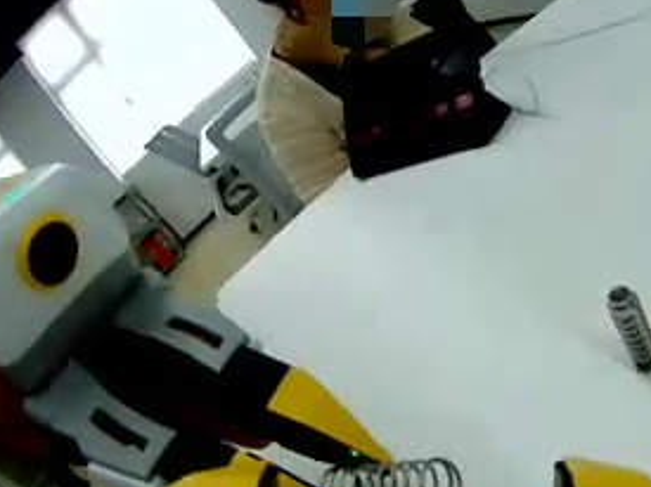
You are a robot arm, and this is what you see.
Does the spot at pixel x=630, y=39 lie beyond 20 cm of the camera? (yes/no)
yes
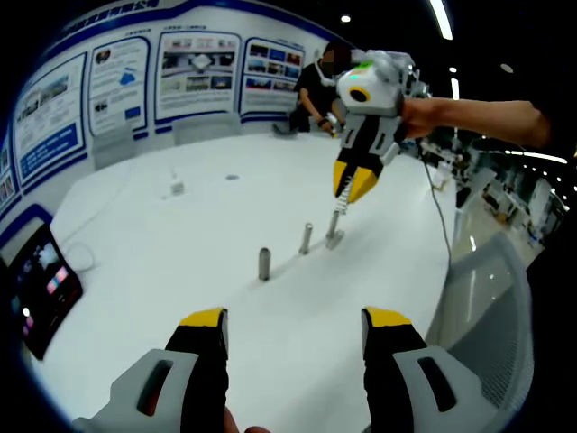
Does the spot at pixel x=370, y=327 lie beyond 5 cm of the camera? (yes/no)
yes
